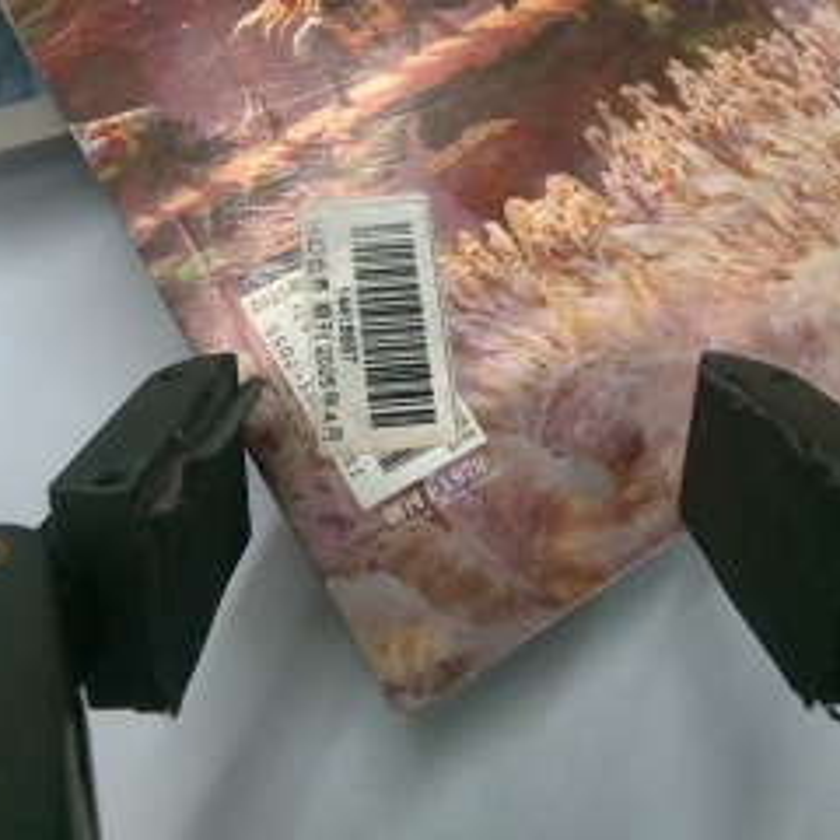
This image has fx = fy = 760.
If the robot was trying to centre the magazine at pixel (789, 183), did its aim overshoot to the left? yes
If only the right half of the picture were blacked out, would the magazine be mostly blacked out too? yes
